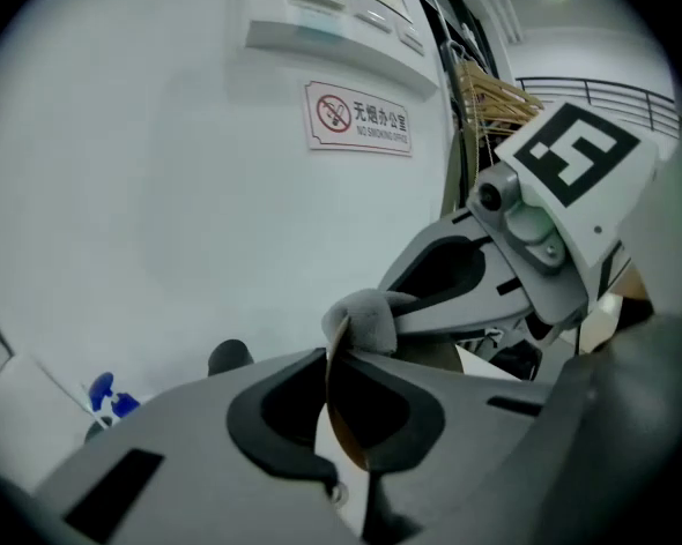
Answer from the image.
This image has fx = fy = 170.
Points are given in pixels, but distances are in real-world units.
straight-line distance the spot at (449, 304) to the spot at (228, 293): 254 millimetres
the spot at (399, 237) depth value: 384 millimetres
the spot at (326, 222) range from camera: 274 millimetres
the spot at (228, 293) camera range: 217 millimetres
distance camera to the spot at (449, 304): 93 millimetres
